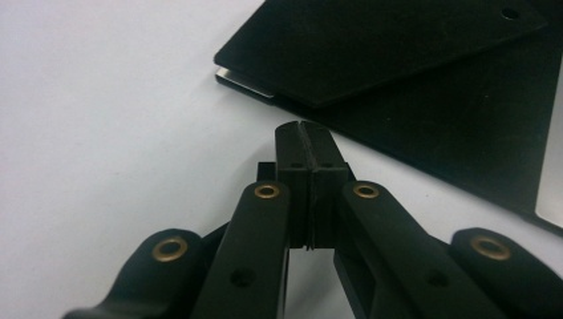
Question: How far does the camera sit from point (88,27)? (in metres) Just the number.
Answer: 0.15

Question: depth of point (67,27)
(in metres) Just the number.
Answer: 0.15

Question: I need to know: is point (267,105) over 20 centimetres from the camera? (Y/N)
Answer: N

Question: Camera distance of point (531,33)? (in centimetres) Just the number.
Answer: 14

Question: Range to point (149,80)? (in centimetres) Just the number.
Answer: 13

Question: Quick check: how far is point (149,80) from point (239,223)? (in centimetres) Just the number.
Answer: 10

